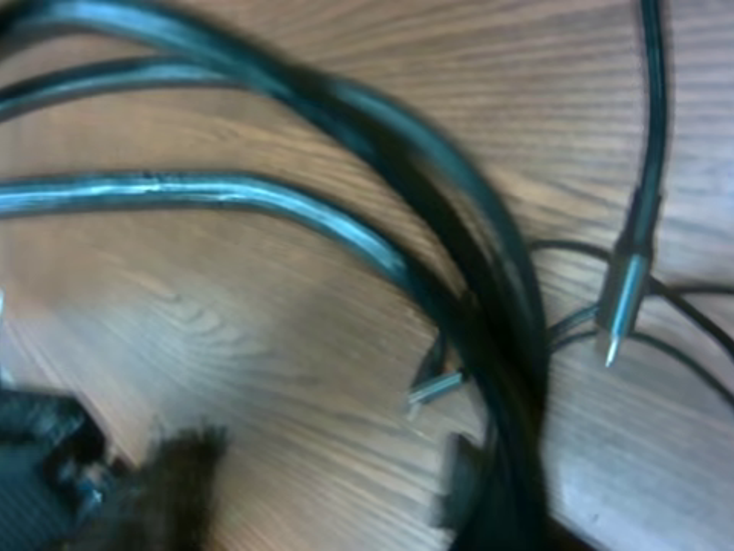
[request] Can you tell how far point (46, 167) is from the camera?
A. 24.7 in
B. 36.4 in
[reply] A.
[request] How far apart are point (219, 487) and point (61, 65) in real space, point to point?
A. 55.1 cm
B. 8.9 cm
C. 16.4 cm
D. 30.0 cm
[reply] A.
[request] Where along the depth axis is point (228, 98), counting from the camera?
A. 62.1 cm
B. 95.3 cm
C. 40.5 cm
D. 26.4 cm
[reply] C.
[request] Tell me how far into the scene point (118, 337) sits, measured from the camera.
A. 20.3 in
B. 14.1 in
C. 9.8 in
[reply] A.
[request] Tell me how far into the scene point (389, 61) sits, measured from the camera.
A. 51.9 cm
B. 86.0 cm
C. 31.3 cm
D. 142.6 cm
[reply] C.
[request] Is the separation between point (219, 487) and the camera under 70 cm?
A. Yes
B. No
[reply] A.
